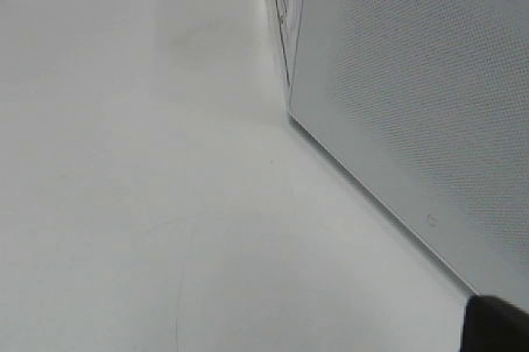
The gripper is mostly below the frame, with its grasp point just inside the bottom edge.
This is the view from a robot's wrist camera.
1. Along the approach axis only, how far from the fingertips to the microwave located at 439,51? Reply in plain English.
Only counting the approach direction, the microwave located at 439,51 is forward of the fingertip plane by 0.257 m.
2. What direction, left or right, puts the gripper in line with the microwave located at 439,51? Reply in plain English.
To reach the microwave located at 439,51, the hand has to go right.
